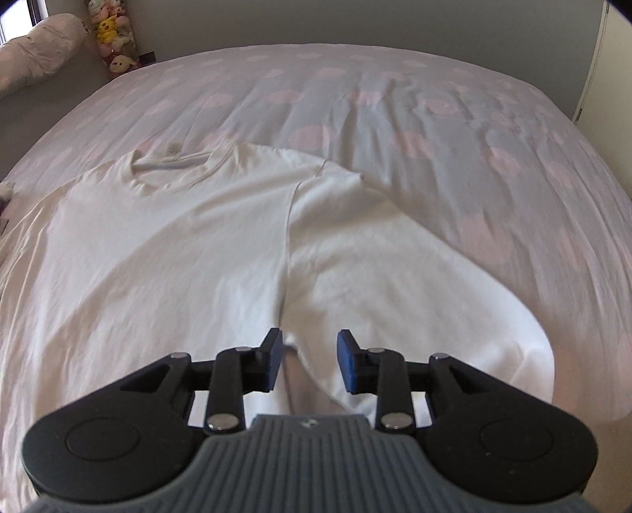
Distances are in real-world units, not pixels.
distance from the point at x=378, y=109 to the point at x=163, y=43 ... 75.6 in
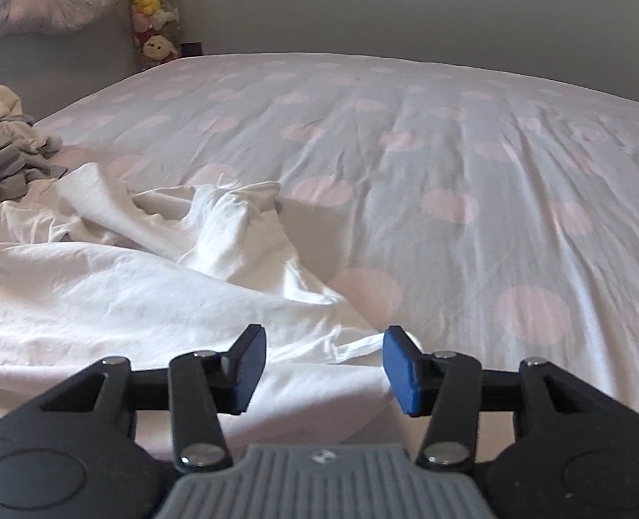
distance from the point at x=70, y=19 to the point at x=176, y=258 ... 68.0 in
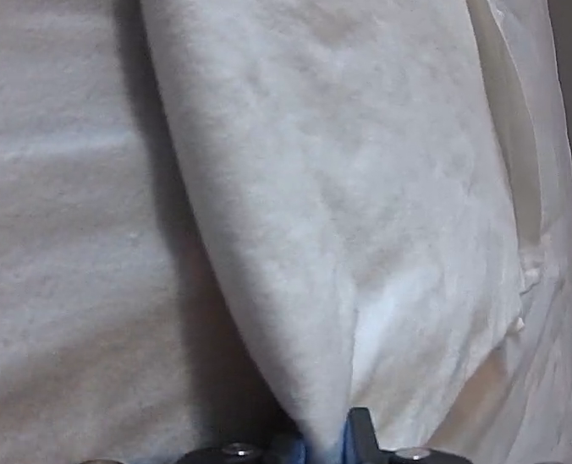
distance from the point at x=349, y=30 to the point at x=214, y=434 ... 4.8 in
